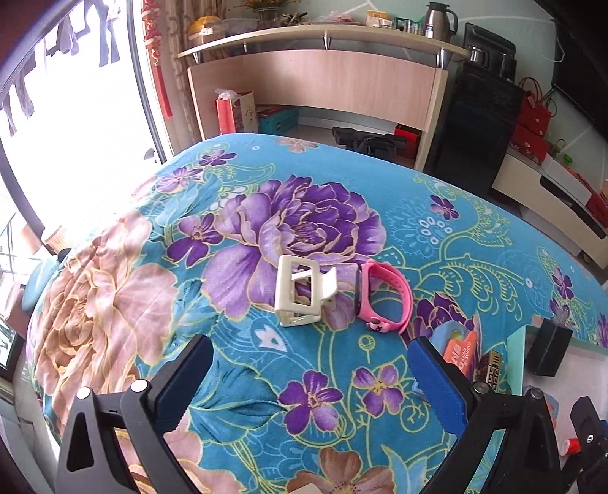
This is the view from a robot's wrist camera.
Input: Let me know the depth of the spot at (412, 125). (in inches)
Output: Maybe 41.0 inches.
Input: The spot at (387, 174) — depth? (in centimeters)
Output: The spot at (387, 174) sits about 31.3 centimeters away.
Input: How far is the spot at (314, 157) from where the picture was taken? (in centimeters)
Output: It's roughly 34.3 centimeters from the lens.
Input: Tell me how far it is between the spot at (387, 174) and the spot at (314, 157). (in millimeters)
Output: Close to 119 millimeters.
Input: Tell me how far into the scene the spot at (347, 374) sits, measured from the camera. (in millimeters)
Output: It's about 160 millimeters away.
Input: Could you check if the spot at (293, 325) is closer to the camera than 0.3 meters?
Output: Yep.
